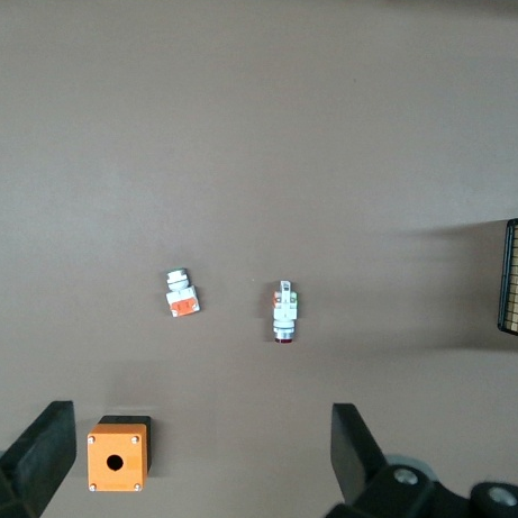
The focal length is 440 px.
Width of the orange box at (118, 443) please. No need to be exact.
Answer:
approx. 8 cm
Looking at this photo, what's the depth of the orange box at (118, 443)? No need to be exact.
Answer:
approx. 57 cm
